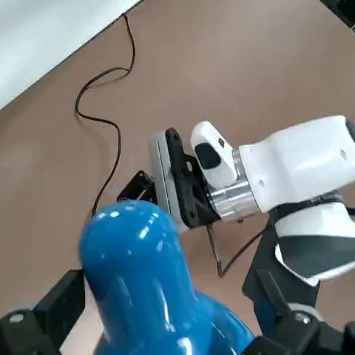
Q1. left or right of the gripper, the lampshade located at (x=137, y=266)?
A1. left

